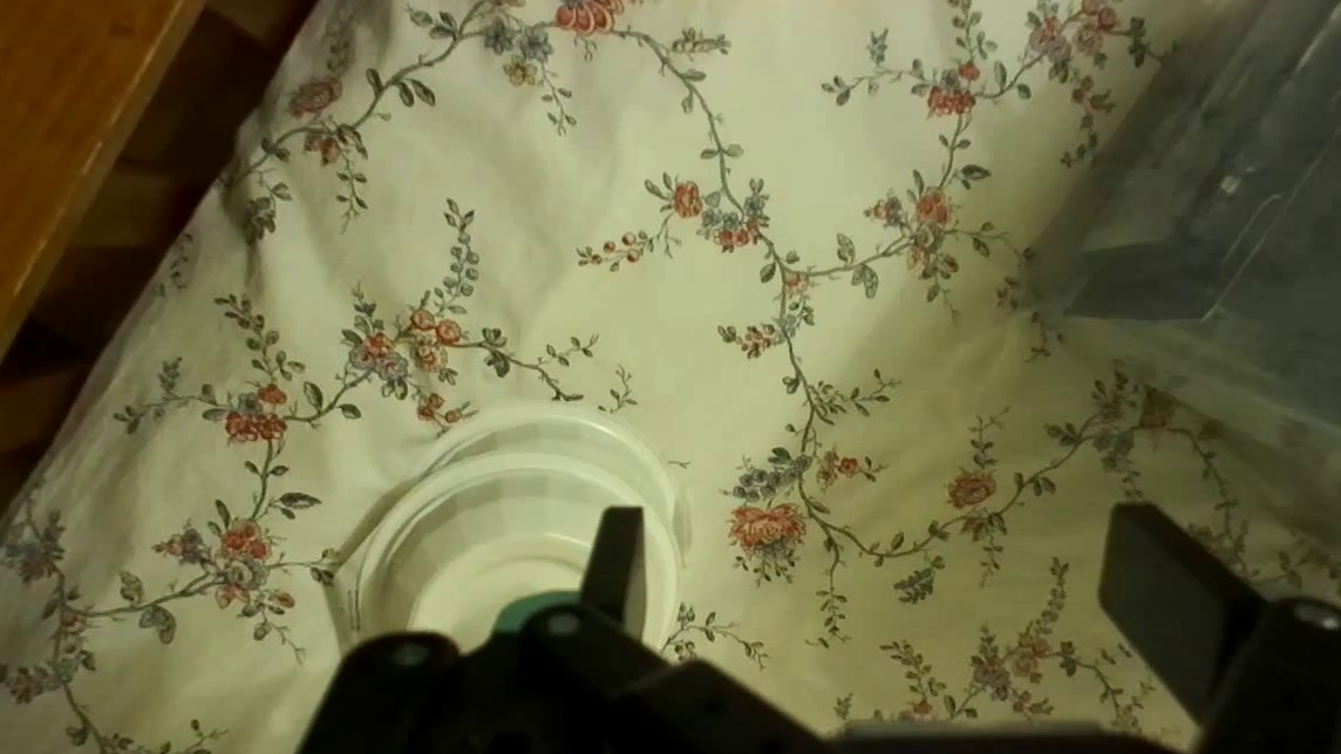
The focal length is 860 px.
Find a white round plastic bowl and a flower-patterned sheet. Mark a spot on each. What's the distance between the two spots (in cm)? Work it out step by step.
White round plastic bowl: pixel (481, 541), depth ≈ 33.2 cm
Flower-patterned sheet: pixel (668, 212), depth ≈ 38.2 cm
Difference across the image ≈ 15.6 cm
Depth difference = 38.2 − 33.2 = 5.0 cm
Straight-line distance = √(difference across the image² + depth difference²) = √(15.6² + 5.0²) = 16.4 cm
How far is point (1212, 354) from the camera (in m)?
0.365
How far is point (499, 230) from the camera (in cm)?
36.7
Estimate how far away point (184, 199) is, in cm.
34.8
